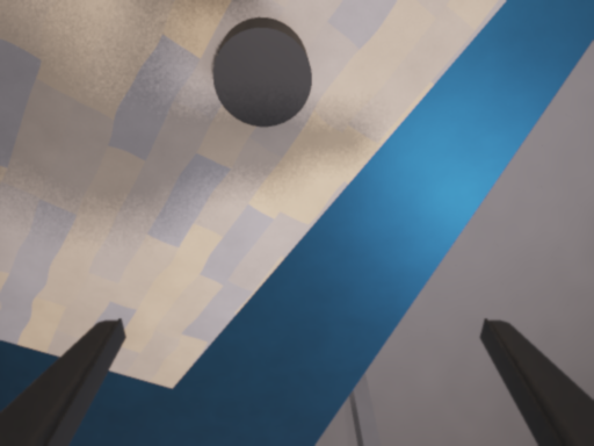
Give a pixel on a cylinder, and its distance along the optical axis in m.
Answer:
(262,72), 0.226 m

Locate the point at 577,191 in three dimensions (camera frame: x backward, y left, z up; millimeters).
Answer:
(-1292, -869, 99)

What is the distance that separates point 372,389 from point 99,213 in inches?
72.81

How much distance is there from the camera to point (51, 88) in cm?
24.9

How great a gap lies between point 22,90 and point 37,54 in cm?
2.6

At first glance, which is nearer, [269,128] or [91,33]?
[91,33]

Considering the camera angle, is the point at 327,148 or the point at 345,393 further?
the point at 345,393

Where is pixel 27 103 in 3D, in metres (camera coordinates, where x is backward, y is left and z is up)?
(-0.254, 0.164, 0.072)

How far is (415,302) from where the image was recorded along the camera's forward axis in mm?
1563

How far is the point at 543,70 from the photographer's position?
26.1cm

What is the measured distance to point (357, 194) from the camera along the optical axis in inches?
12.20

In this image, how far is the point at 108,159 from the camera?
279mm

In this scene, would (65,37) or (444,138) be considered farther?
(444,138)

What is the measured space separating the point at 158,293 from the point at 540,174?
1244mm

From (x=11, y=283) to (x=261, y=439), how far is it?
0.349 metres

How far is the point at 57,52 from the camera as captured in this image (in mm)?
237

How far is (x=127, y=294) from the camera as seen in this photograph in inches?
14.06

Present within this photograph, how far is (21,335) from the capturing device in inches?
14.97
